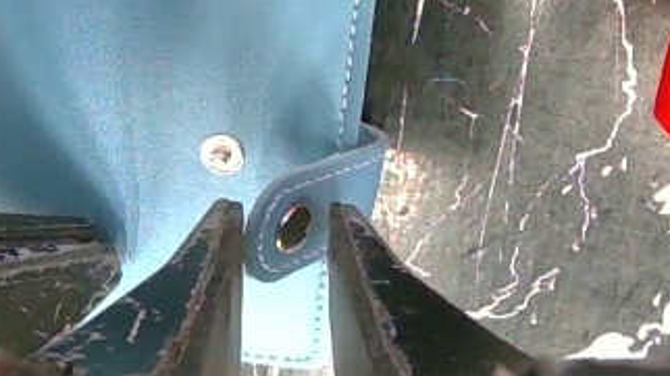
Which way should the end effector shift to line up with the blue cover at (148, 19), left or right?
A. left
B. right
A
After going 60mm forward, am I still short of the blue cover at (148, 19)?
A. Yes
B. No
B
